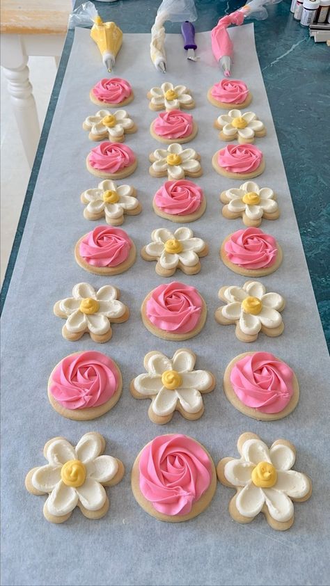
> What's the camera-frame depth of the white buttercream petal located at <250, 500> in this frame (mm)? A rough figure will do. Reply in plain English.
Approximately 591 millimetres.
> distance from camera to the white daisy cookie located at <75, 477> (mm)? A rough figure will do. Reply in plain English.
594 millimetres.
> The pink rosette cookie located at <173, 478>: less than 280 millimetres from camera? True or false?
false
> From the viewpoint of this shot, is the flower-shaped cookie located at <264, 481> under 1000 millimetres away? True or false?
true
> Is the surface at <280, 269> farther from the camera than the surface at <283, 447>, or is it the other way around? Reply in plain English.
the surface at <280, 269>
